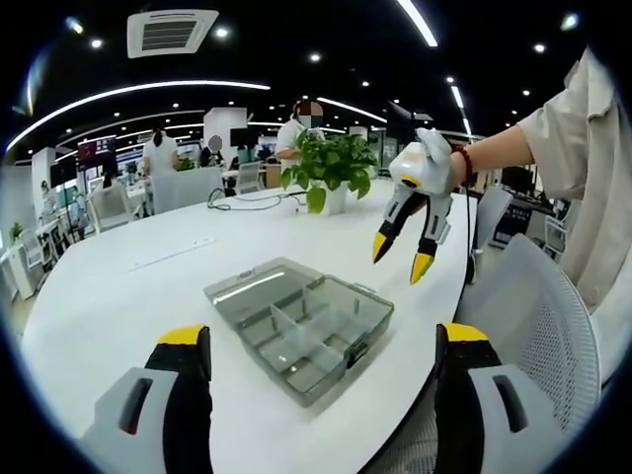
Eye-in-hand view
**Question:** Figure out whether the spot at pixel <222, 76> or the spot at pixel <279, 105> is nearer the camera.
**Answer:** spot at pixel <222, 76>

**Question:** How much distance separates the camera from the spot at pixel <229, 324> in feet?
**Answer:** 0.7

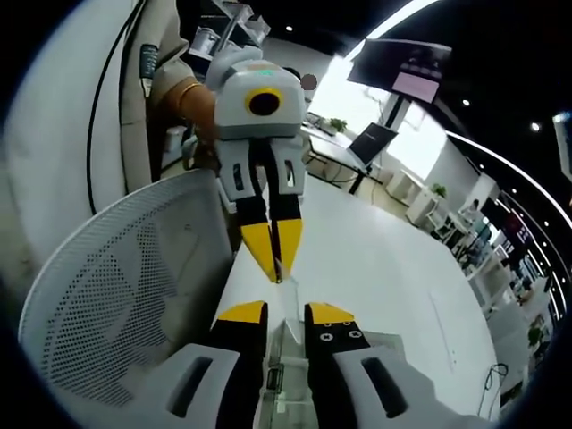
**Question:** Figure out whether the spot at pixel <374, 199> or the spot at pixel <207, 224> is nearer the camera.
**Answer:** spot at pixel <207, 224>

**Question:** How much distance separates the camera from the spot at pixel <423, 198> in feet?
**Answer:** 10.2

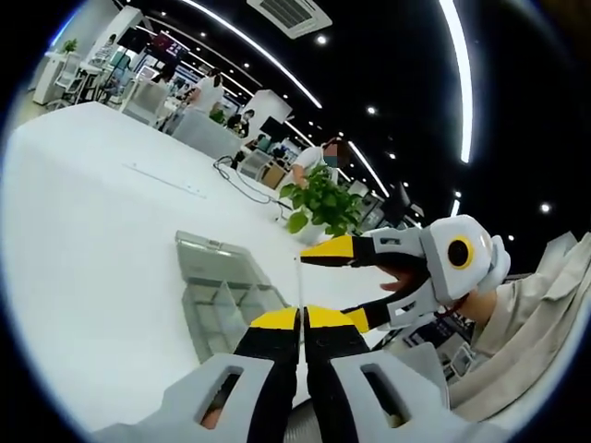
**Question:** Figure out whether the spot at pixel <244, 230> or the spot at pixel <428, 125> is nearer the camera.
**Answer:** spot at pixel <244, 230>

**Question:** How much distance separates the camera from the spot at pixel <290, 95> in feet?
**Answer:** 16.0

